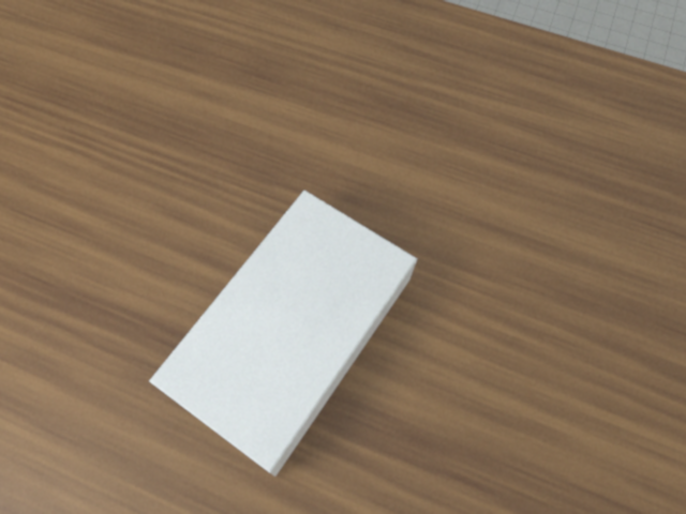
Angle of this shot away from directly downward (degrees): 24
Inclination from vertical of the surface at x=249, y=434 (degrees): 90
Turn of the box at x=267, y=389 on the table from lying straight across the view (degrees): 56
